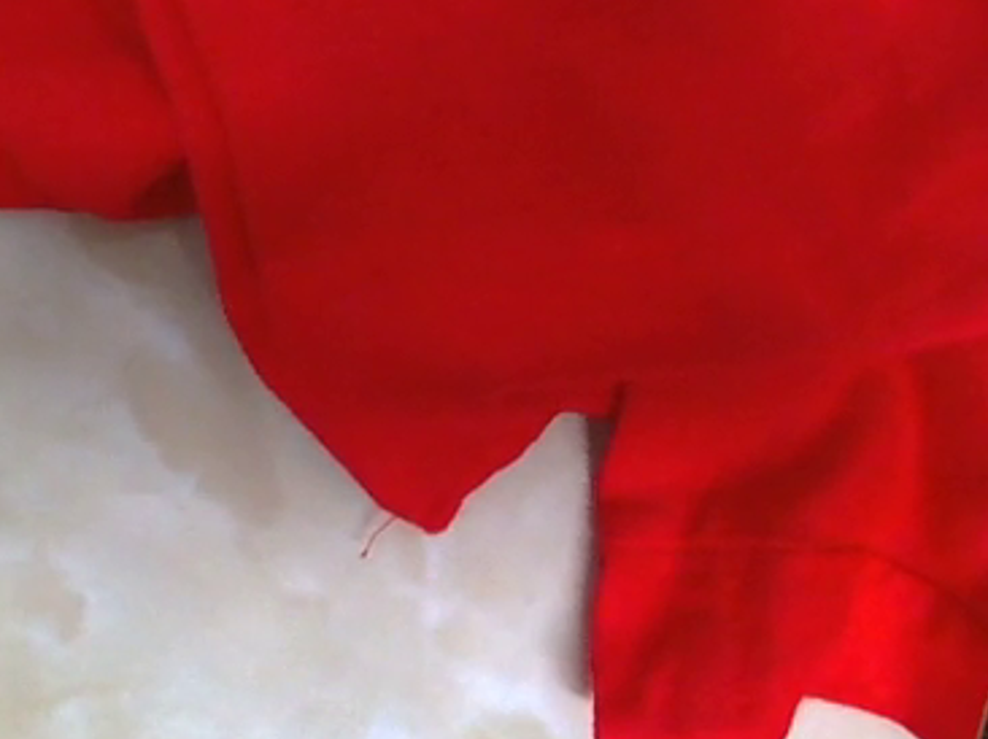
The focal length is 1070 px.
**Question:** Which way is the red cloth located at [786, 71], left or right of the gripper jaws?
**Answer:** Right.

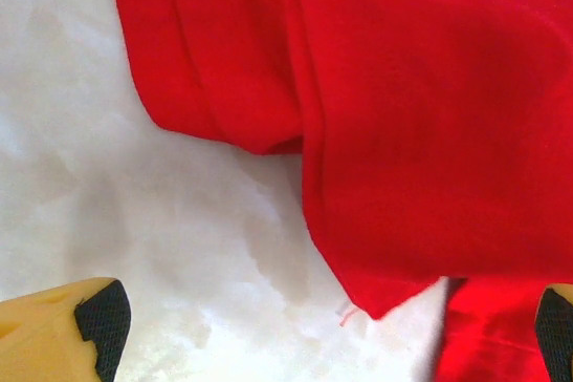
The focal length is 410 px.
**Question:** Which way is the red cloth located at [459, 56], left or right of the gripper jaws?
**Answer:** Right.

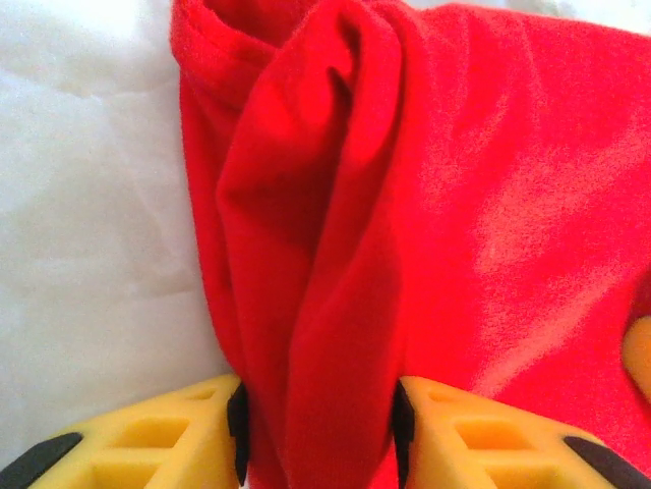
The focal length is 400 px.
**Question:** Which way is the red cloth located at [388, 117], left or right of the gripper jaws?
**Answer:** Right.

